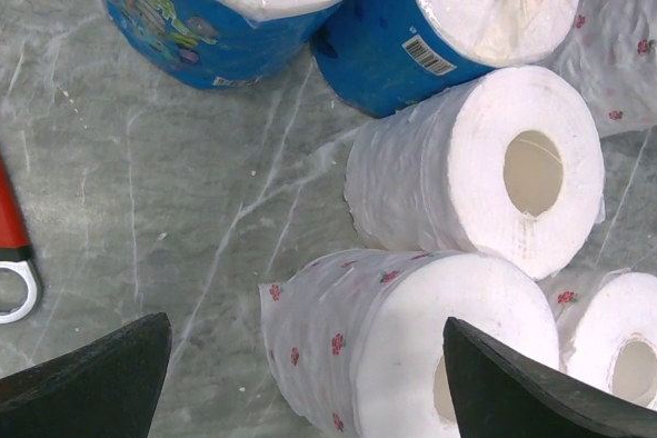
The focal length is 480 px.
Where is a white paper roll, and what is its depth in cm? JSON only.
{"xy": [354, 319], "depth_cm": 19.6}
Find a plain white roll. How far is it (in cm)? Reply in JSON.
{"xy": [474, 172], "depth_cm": 21.4}
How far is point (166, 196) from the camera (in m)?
0.258
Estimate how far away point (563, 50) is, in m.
0.331
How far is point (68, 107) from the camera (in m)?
0.237
